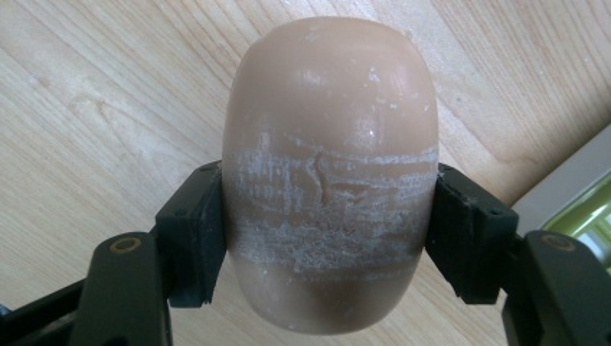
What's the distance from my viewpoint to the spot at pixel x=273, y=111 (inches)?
About 2.7 in from the camera.
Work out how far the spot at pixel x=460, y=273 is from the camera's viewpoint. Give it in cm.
Maybe 7.7 cm.
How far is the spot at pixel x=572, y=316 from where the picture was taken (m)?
0.049 m or so.
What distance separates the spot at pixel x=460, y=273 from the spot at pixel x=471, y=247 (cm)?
Around 0.9 cm.
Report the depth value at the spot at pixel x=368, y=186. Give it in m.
About 0.070 m.
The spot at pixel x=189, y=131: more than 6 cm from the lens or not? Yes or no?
Yes.
